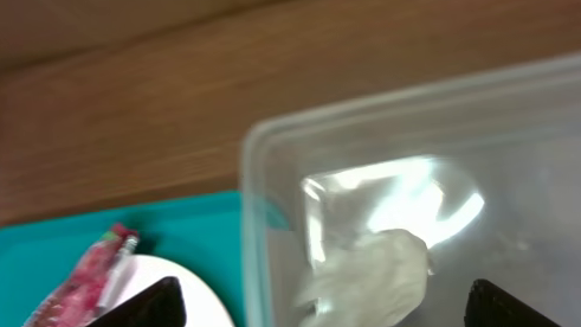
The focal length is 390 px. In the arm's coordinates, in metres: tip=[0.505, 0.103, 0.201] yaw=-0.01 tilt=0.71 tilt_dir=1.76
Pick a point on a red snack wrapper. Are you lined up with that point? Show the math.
Red snack wrapper: pixel (64, 313)
Where the gripper would land, going straight down: (368, 274)
Gap right in the picture ≈ -0.234 m
Gap up in the picture ≈ -0.031 m
Picture right, in the arm's axes = (cos(yaw), sin(yaw)) = (cos(-0.01), sin(-0.01)) = (1.000, -0.010)
Picture up, in the arm's axes = (-sin(yaw), cos(yaw)) = (0.010, 1.000)
Move = gap right * picture right + gap up * picture up = -0.234 * (1.000, -0.010) + (-0.031) * (0.010, 1.000) = (-0.234, -0.029) m
Target = tip + move = (0.505, 0.103) + (-0.234, -0.029) = (0.271, 0.074) m
Length of the move = sqrt((-0.234)^2 + (-0.029)^2) = 0.236 m
Lined up (within 0.02 m)? 0.236 >= 0.02, so no
